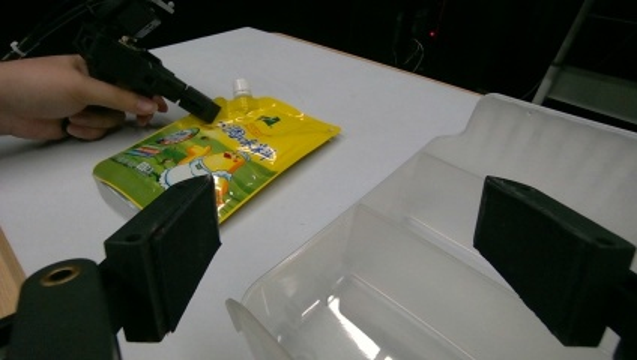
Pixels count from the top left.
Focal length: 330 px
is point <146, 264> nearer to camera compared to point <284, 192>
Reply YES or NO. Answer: YES.
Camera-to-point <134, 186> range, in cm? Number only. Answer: 26.6
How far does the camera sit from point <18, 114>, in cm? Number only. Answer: 29.0
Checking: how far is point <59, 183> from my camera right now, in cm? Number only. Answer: 28.8
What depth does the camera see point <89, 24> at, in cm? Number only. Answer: 28.5
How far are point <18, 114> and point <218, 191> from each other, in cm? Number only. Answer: 19.9
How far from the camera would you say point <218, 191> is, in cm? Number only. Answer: 26.8
